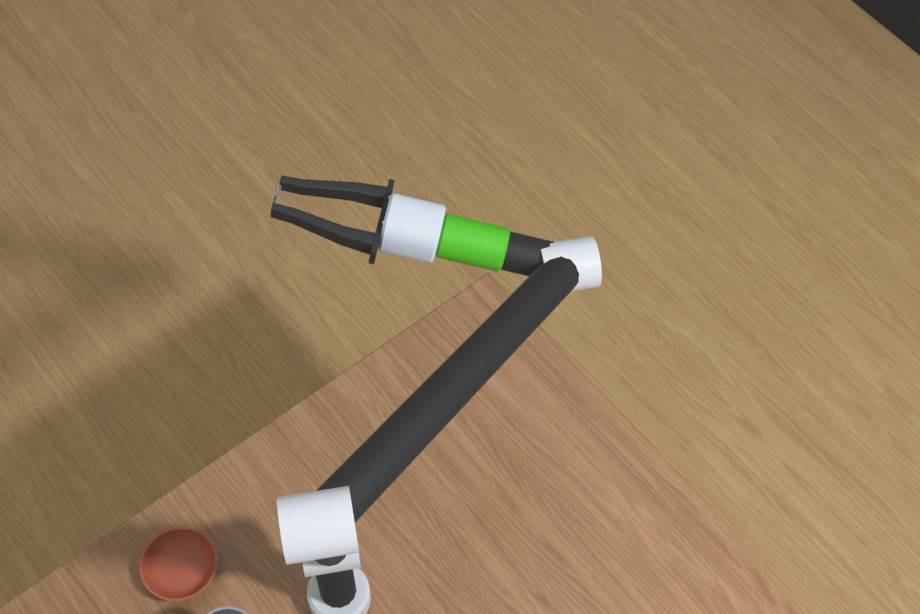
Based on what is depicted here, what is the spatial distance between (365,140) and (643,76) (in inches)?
24.14

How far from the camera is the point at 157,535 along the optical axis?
1692 millimetres

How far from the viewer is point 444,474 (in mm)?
1757

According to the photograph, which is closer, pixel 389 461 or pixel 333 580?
pixel 389 461

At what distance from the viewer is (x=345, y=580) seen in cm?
156.9

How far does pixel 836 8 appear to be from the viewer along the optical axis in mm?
3131

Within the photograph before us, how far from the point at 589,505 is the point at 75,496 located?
116.5 cm

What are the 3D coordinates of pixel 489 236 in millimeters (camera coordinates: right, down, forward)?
(31, -74, 1505)

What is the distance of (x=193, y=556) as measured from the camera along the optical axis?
5.567 feet

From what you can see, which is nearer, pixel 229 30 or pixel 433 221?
pixel 433 221

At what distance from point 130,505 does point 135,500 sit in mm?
12

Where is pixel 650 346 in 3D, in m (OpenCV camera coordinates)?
(0.363, 0.076, 2.698)

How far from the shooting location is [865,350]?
269.8cm

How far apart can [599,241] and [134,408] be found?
0.955 meters

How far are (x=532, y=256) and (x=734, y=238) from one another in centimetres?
139.9

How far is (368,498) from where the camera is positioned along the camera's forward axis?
119.5 centimetres

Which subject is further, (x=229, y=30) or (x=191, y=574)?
(x=229, y=30)

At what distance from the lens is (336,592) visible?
5.215 ft

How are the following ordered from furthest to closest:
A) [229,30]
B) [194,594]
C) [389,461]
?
1. [229,30]
2. [194,594]
3. [389,461]

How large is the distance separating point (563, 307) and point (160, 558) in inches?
48.11

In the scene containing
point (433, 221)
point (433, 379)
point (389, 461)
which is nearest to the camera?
point (389, 461)

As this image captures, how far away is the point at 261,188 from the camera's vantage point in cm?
287.5

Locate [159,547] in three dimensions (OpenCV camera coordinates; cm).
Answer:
(-35.9, 28.8, 169.6)
